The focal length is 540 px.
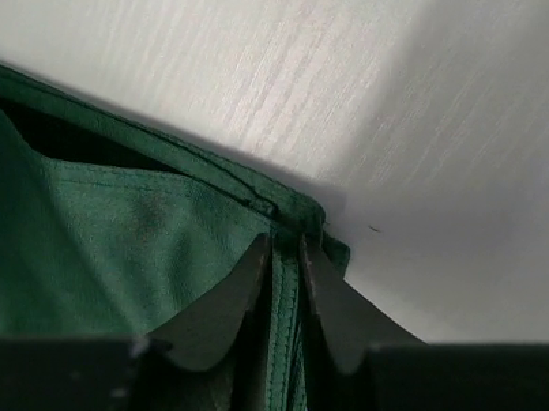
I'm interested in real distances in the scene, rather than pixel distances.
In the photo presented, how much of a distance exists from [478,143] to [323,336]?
0.068 meters

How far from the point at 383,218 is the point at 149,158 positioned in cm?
7.8

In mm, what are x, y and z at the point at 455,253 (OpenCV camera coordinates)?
(46, 12, 134)

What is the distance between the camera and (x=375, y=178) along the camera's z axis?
0.453 feet

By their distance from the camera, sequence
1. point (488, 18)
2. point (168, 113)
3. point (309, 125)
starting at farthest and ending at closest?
point (168, 113)
point (309, 125)
point (488, 18)

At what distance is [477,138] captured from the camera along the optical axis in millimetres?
122

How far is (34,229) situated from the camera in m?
0.212

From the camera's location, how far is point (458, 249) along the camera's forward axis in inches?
5.24

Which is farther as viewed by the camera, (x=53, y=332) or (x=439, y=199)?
(x=53, y=332)

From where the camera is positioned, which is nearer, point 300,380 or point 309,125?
point 309,125

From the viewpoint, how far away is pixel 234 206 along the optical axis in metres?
0.159

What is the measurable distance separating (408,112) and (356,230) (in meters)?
0.036

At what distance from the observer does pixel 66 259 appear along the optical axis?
20.8cm

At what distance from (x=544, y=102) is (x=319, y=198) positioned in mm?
62

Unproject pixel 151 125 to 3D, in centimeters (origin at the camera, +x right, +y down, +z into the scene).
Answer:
(-3.9, -2.6, 17.0)

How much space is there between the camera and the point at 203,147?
16.3 centimetres

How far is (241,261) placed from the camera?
12.0cm

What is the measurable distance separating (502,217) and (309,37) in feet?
0.213

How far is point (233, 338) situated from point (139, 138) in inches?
4.22

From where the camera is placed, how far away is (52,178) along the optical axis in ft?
0.644

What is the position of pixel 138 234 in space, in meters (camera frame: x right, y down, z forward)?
(-0.046, 0.010, 0.184)

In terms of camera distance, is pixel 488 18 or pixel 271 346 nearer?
pixel 488 18

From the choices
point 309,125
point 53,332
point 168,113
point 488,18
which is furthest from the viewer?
point 53,332
